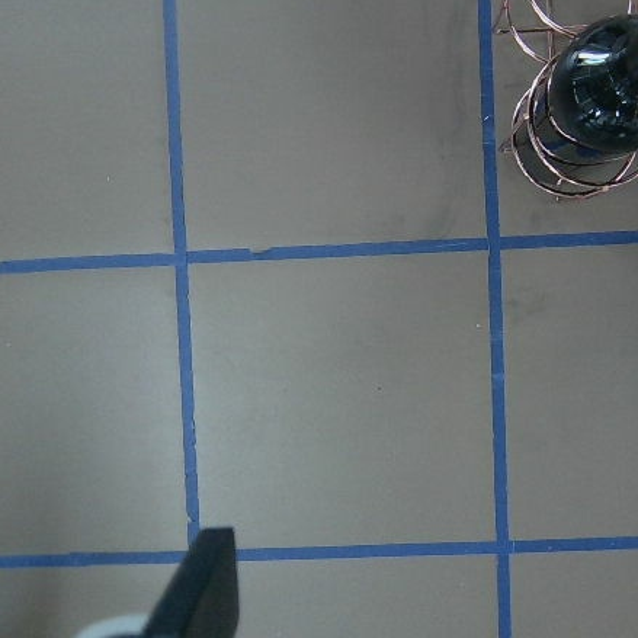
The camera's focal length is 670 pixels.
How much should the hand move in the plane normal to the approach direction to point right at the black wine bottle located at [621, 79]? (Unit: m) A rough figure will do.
right: 0.10 m; up: 0.15 m
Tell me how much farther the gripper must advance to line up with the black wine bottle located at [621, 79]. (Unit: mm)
186 mm
